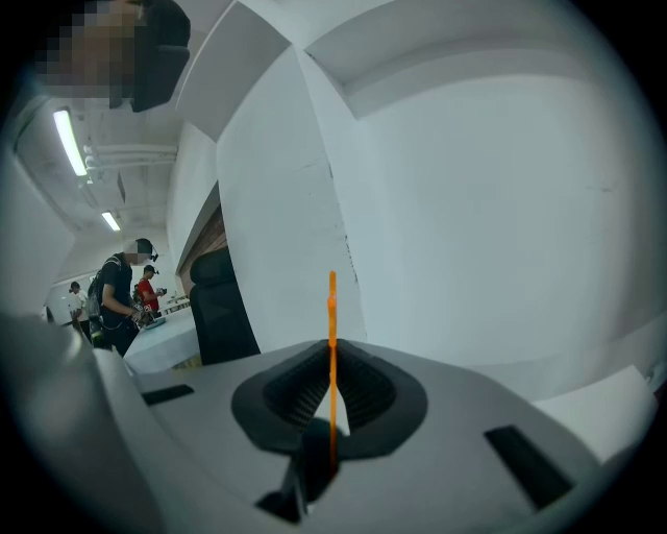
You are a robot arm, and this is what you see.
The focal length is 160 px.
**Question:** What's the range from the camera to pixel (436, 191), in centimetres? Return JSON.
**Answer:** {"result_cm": 26.0}

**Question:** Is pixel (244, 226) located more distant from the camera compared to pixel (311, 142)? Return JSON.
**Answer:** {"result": true}

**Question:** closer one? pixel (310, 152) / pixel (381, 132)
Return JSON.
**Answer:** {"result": "pixel (310, 152)"}

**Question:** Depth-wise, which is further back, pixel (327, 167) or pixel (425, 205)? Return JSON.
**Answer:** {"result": "pixel (425, 205)"}

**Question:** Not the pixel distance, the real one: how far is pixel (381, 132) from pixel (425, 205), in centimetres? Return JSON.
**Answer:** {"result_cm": 19.4}

